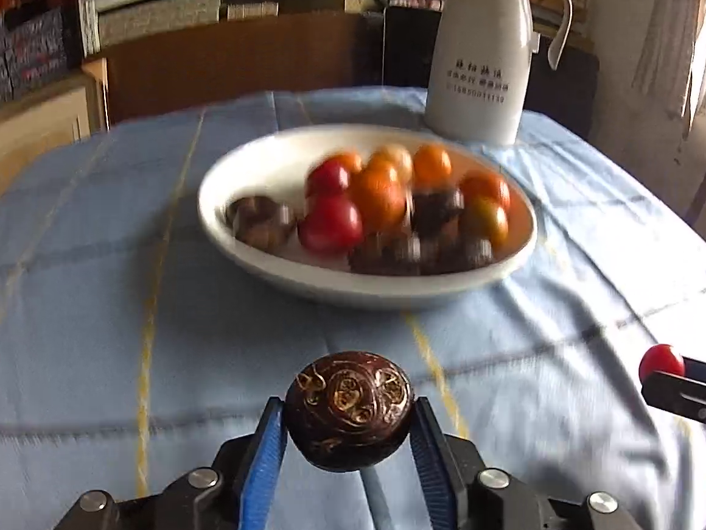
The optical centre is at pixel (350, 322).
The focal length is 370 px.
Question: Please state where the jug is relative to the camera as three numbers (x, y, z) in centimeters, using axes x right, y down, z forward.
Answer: (16.9, -33.2, 36.0)

